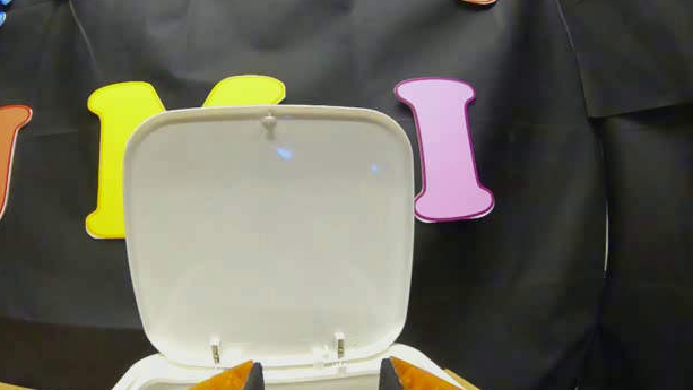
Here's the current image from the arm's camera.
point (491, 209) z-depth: 0.634 m
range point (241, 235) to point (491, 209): 0.530 m
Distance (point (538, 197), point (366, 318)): 0.601 m
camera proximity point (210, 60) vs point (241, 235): Point (241, 235)
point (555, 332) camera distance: 0.659 m
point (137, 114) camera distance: 0.519 m
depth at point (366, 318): 0.248 m
